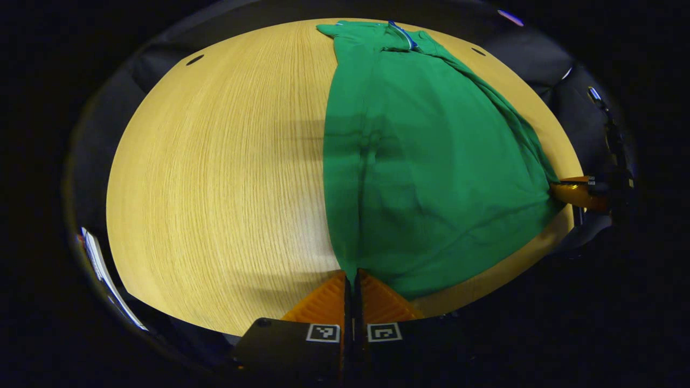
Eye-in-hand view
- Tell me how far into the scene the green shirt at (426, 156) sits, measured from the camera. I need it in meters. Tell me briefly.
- About 0.125 m from the camera.
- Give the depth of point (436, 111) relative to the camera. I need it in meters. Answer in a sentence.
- It's about 0.130 m away.
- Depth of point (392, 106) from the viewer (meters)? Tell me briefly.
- Depth: 0.133 m.
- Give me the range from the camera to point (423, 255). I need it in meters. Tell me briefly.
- Depth: 0.116 m.
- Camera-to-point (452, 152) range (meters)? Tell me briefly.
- Looks like 0.126 m.
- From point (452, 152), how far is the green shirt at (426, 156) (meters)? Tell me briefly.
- ~0.031 m
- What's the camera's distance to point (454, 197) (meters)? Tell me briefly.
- 0.119 m, roughly.
